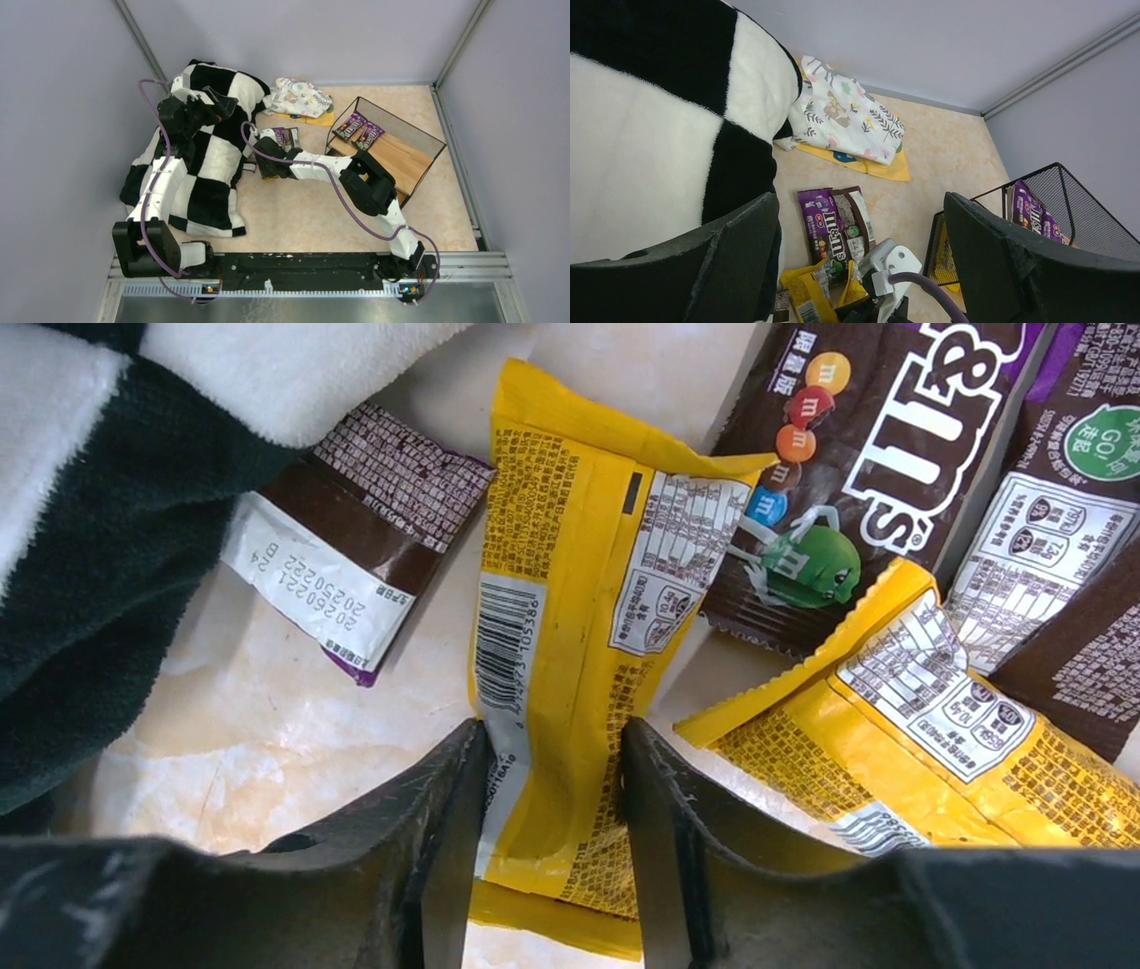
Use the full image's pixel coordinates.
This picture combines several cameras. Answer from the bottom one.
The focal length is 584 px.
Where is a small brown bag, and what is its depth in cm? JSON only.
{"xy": [362, 538], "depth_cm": 13.6}
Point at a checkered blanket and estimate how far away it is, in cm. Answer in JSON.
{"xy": [80, 526], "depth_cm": 10.1}
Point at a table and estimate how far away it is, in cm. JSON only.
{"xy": [268, 714], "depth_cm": 16.4}
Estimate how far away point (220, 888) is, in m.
0.04
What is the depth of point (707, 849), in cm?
7.0
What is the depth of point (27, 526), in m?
0.10
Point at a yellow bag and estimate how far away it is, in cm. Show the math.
Location: (565, 591)
Endpoints: (497, 919), (637, 420)
Apparent size = sqrt((637 - 497)**2 + (919 - 420)**2) = 518 px
Real size ~ 11.7 cm
Distance from the camera = focal length * real size / apparent size = 584 * 11.7 / 518 = 13.2 cm
